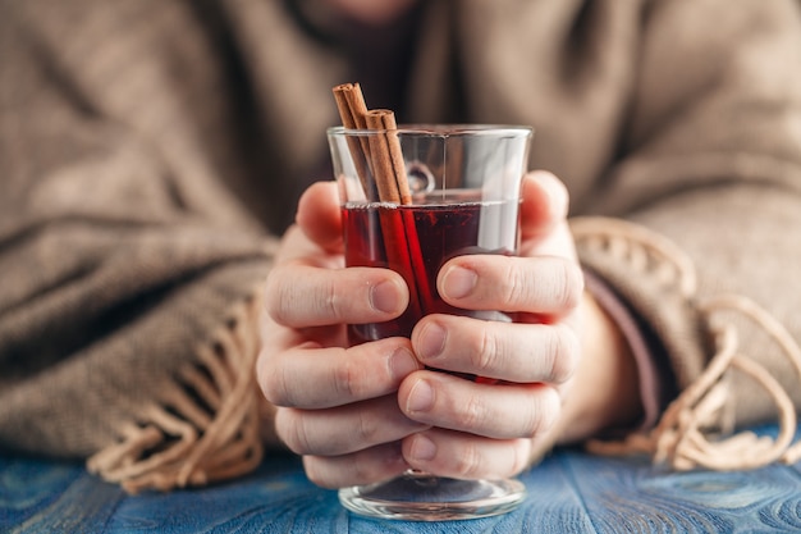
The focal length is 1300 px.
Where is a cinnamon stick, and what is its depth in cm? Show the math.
Pixel: (355, 122)
Edges: (346, 83), (369, 196)
Apparent size = √((369 − 346)² + (196 − 83)²) = 115 px
Actual size ≈ 4.4 cm
Depth = focal length × actual size / apparent size = 1300 × 4.4 / 115 = 49.7 cm
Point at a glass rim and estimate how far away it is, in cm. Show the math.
Pixel: (439, 131)
Edges: (326, 131), (531, 131)
Apparent size = 531 − 326 = 205 px
Actual size ≈ 7.9 cm
Depth = focal length × actual size / apparent size = 1300 × 7.9 / 205 = 50.1 cm
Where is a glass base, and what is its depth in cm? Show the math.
Pixel: (433, 498)
Edges: (339, 500), (525, 496)
Apparent size = √((525 − 339)² + (500 − 496)²) = 186 px
Actual size ≈ 7.6 cm
Depth = focal length × actual size / apparent size = 1300 × 7.6 / 186 = 53.1 cm
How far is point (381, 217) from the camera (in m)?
0.498
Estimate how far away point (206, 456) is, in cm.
60.0
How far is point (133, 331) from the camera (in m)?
0.630
